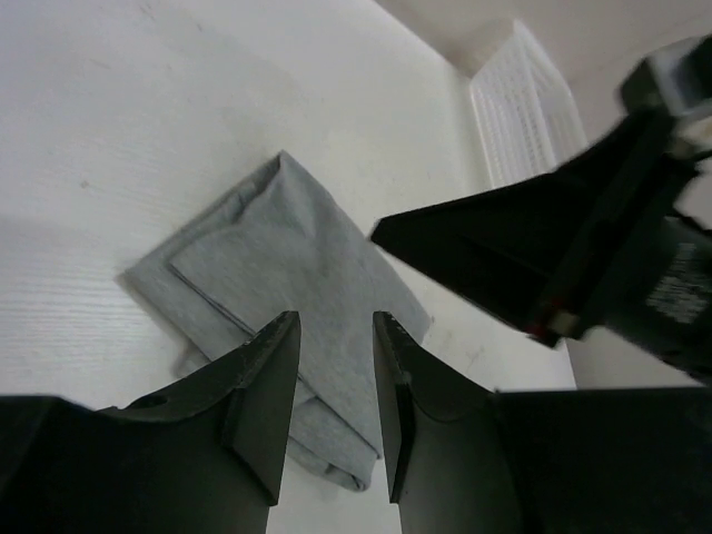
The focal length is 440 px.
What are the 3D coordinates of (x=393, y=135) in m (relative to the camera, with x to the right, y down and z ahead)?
(0.053, -0.161, 0.503)

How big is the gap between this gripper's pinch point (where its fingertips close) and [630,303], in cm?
12.4

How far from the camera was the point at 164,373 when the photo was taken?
0.252 meters

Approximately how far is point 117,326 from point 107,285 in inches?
0.95

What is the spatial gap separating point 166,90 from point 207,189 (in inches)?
2.99

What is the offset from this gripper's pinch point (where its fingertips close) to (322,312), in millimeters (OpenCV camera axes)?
(-16, 14, 198)

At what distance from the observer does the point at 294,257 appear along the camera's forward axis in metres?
0.344

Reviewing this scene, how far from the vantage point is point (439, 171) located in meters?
0.561

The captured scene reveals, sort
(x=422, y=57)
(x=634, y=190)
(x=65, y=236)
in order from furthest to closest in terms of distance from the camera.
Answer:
(x=422, y=57) → (x=65, y=236) → (x=634, y=190)

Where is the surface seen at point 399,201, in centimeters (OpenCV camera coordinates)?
(5.7, -7.8, 47.5)

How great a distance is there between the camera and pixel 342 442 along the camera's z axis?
319 millimetres

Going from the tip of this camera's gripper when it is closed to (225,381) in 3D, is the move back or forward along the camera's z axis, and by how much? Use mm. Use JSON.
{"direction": "back", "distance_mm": 63}

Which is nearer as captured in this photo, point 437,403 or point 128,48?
point 437,403

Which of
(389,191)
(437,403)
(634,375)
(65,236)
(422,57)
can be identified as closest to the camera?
(437,403)

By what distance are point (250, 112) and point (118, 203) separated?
0.469 ft

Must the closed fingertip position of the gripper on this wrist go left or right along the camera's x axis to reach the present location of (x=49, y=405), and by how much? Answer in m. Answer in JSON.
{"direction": "left", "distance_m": 0.020}

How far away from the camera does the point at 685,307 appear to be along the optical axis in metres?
0.170

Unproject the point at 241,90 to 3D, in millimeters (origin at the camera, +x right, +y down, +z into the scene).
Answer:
(-87, -151, 356)

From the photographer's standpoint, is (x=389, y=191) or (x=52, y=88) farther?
(x=389, y=191)

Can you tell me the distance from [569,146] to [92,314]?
2.678 ft

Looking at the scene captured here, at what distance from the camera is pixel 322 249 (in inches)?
14.34

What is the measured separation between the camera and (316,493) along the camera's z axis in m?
0.302

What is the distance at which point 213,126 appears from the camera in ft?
1.065

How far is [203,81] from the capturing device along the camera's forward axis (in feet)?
1.082

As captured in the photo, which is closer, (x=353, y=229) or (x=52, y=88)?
(x=52, y=88)

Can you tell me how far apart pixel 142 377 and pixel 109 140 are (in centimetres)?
14.6

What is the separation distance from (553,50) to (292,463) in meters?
0.771
